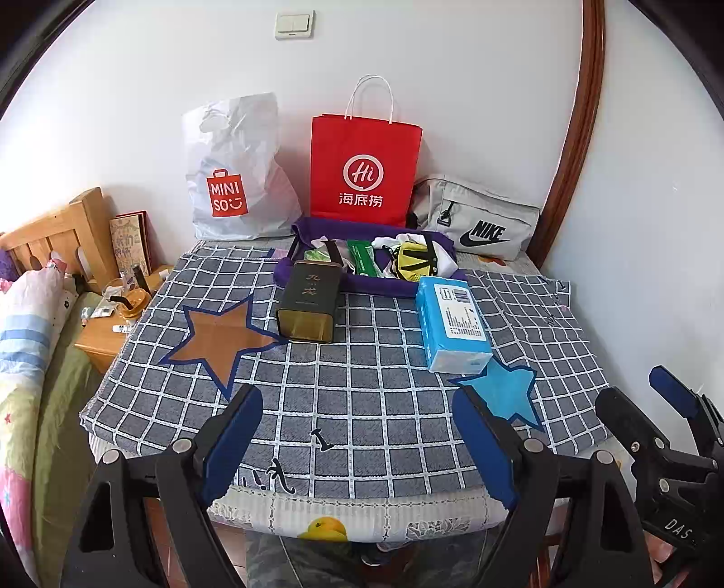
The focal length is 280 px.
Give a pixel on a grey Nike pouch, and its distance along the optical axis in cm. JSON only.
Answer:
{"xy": [480, 222], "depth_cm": 59.5}

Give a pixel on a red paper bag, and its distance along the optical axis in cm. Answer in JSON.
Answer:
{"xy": [362, 172], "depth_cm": 53.9}

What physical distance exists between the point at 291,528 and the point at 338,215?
0.598 meters

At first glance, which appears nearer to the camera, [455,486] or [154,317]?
[455,486]

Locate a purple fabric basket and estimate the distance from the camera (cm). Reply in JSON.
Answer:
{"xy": [380, 286], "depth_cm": 47.7}

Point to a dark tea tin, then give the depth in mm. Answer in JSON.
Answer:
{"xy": [308, 303], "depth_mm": 372}

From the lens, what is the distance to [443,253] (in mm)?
528

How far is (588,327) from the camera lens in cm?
57.9

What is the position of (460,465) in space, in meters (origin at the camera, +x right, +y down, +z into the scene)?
(0.125, 0.183, 0.286)

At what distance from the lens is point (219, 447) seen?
0.072 meters

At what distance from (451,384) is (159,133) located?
0.909 metres

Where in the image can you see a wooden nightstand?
(104, 335)

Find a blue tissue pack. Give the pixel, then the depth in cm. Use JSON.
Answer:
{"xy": [453, 324], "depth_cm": 38.1}

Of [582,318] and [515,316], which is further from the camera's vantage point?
[582,318]

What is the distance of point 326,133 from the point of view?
1.567 feet

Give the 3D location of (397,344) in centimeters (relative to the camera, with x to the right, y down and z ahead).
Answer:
(6.1, 4.6, 42.0)

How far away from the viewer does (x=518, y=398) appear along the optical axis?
0.356 meters

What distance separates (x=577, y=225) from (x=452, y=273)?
0.508 meters

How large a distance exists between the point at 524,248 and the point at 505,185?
0.249 metres

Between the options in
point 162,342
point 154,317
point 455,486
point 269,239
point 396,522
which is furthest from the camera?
point 269,239

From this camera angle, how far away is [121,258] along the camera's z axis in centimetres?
67.6

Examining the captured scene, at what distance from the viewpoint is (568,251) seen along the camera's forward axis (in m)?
0.657

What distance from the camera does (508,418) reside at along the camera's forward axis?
0.332 meters
